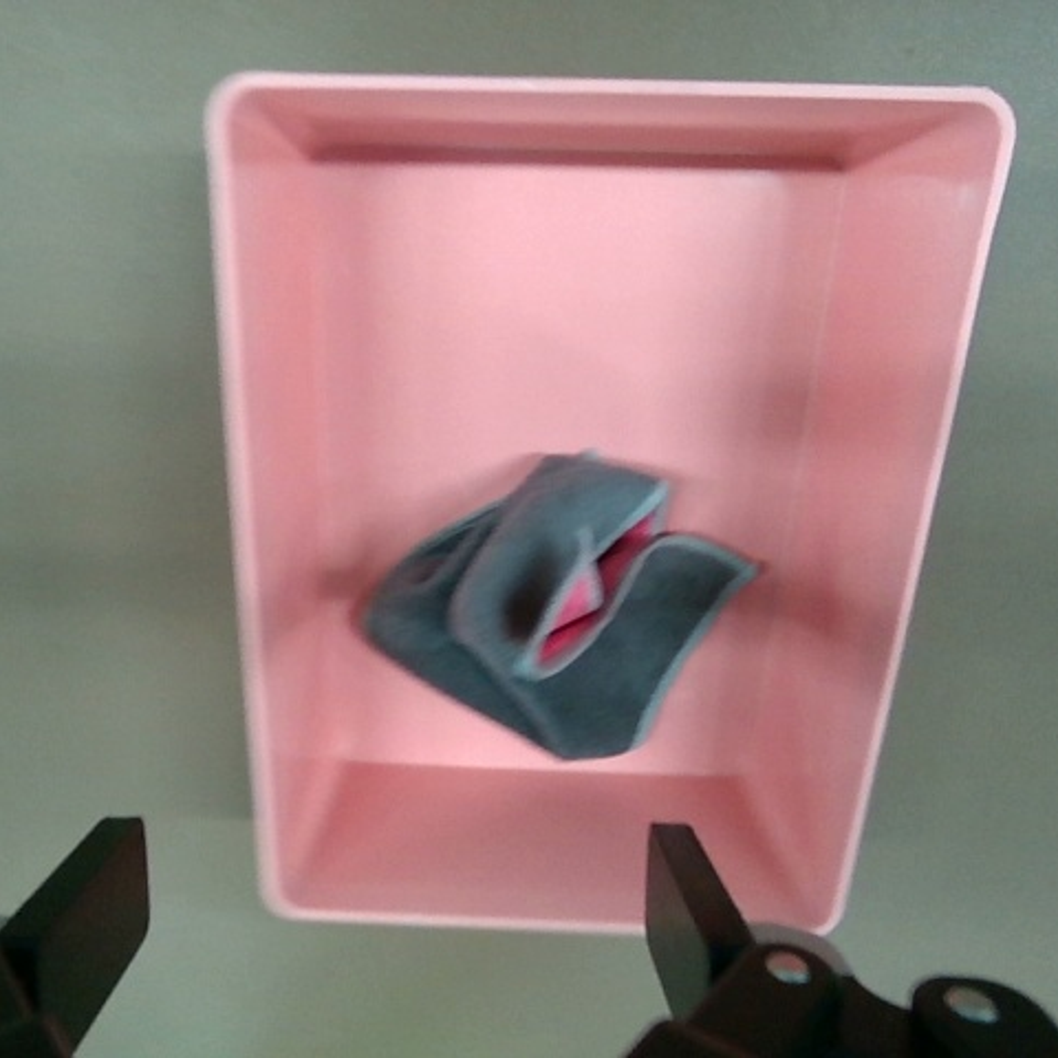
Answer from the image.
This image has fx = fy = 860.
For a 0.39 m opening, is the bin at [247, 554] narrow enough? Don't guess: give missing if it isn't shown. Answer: yes
